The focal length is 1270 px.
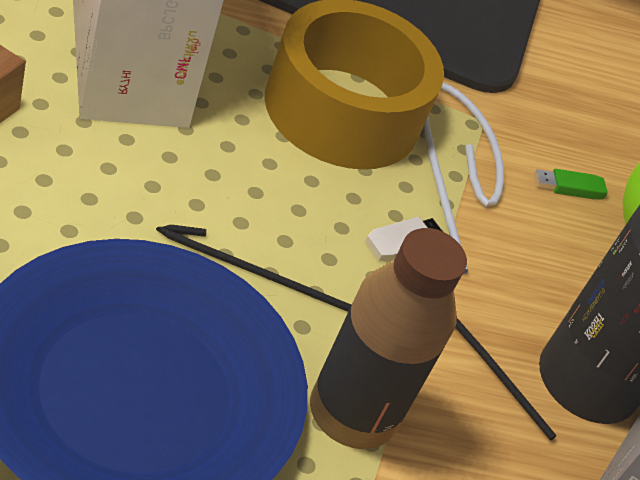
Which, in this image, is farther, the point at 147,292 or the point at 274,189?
the point at 274,189

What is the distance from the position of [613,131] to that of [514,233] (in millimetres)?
142

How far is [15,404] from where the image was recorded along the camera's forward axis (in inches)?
23.00

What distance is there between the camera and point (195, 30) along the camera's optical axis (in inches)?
27.29

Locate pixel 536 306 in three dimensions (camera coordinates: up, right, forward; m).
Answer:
(-0.038, 0.125, 0.732)

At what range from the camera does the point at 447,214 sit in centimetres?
75.5

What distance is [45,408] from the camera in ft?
1.951

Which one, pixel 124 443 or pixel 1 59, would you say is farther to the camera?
pixel 1 59

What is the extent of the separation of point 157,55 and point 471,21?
0.270m

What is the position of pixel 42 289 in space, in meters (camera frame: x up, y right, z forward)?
(-0.024, -0.137, 0.625)

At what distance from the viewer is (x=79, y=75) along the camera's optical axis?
2.432ft

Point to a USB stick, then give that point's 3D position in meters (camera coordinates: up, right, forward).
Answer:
[572, 183], at (0.036, 0.159, 0.801)

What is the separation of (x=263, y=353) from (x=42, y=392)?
11.0 cm

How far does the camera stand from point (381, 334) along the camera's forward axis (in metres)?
0.571

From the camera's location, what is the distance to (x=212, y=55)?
0.799m

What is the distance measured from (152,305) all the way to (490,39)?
0.349 m

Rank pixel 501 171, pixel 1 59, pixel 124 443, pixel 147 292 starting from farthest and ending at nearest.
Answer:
pixel 501 171, pixel 1 59, pixel 147 292, pixel 124 443

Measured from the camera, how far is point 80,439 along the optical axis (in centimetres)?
58.9
